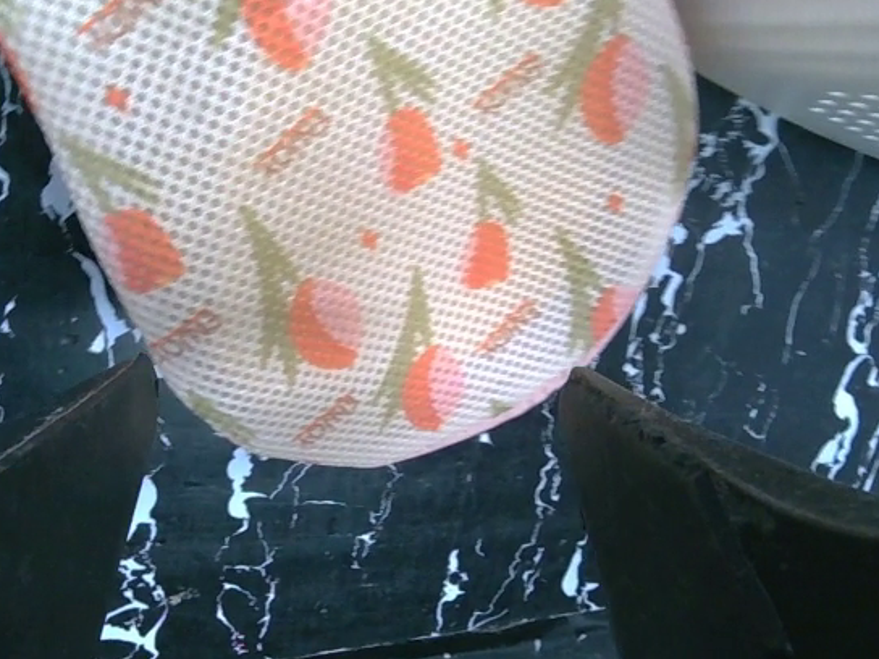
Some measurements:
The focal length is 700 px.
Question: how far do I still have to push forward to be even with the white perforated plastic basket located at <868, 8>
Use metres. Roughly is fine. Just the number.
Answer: 0.08

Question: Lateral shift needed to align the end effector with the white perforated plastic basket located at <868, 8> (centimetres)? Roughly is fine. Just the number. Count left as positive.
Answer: -12

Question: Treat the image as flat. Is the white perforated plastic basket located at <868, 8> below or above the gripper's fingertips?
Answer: above

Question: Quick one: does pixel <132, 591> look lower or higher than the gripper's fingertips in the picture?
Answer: lower

